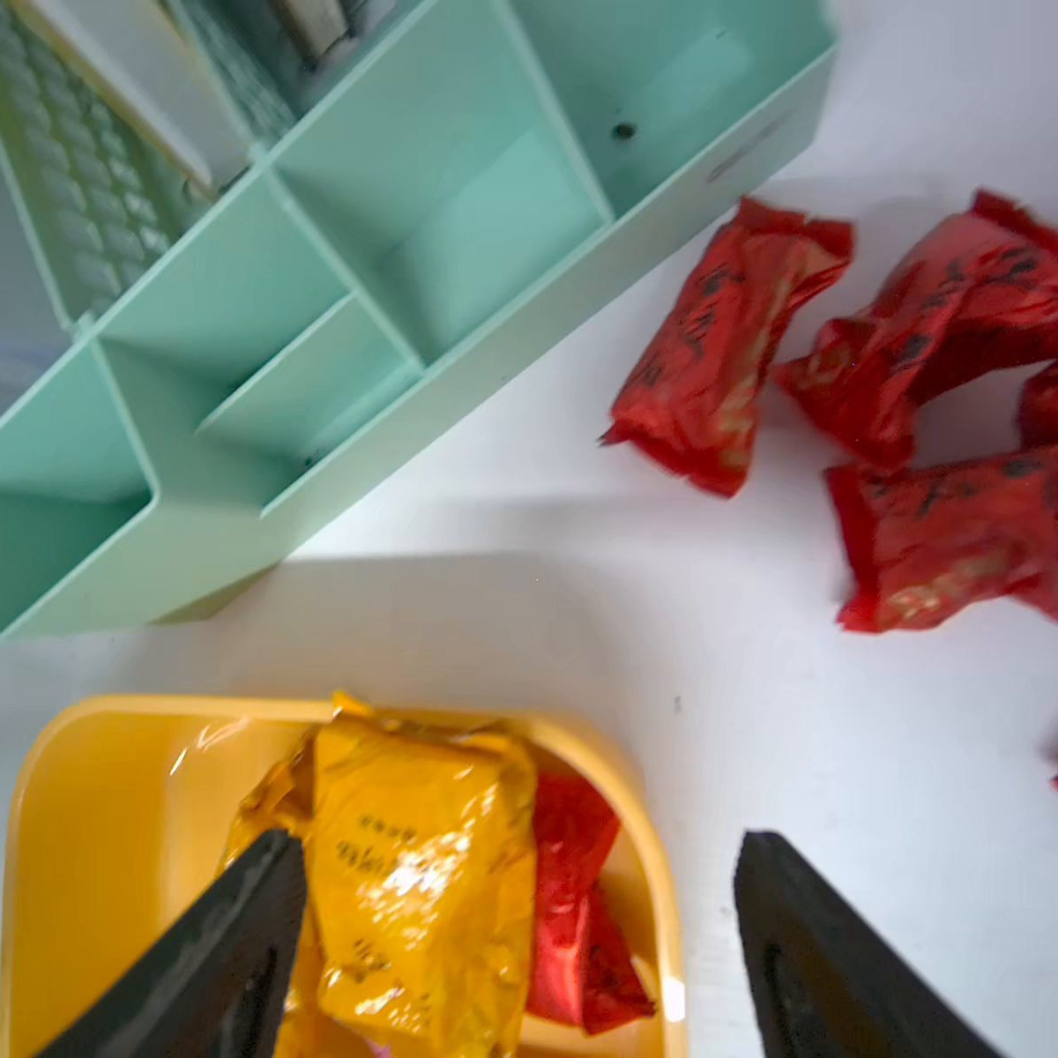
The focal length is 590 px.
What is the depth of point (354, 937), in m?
0.157
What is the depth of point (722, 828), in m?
0.211
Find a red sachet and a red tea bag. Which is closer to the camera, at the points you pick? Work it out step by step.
Red sachet: pixel (776, 258), depth ≈ 18.4 cm
Red tea bag: pixel (999, 292), depth ≈ 15.9 cm
Comparison: 15.9 < 18.4
Closer to the camera: red tea bag
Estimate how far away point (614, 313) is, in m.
0.237
